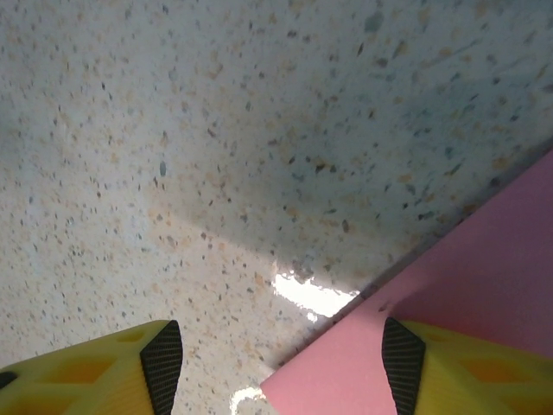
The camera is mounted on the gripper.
Q1. Give me the depth of pixel (397, 133).
A1. 88 mm

Q2. What distance separates pixel (402, 192) from the camera?
A2. 91 mm

Q3. Distance from camera to pixel (304, 364): does it exceed 60 mm?
A3. Yes

Q4. I wonder if pixel (143, 79) is further away from the camera than pixel (23, 275).
A4. No

Q5. Could you estimate how far pixel (326, 258) is from the camera?
A5. 105 mm

Q6. What's the distance to pixel (304, 393) from the camera position?
A6. 118 mm

